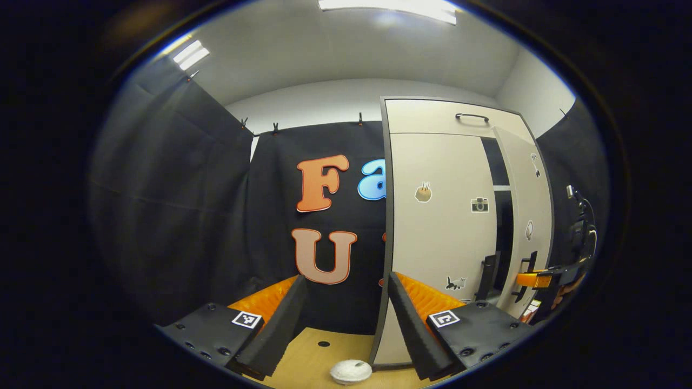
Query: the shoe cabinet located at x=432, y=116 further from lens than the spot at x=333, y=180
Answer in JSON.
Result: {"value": false}
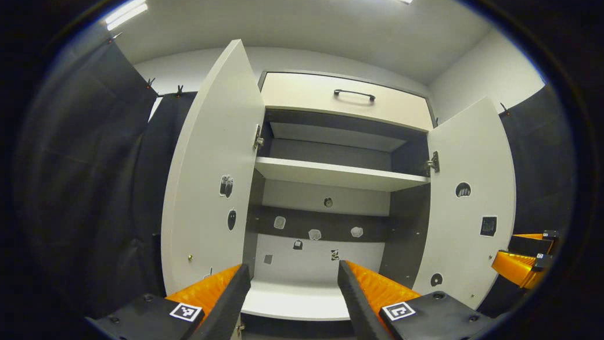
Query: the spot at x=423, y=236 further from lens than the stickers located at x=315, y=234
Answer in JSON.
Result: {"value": false}
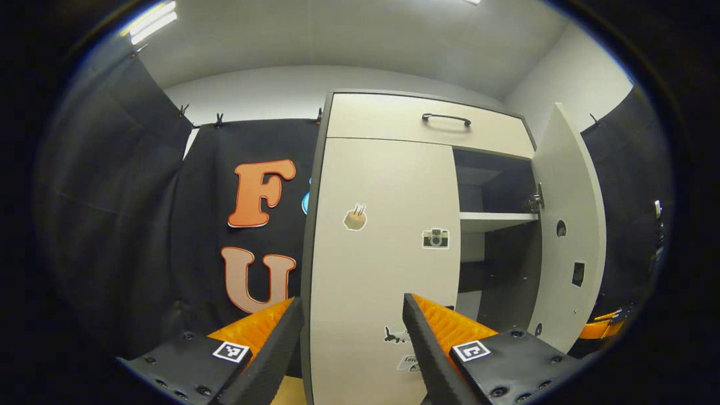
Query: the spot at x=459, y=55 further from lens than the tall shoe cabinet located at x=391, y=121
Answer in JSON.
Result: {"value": true}
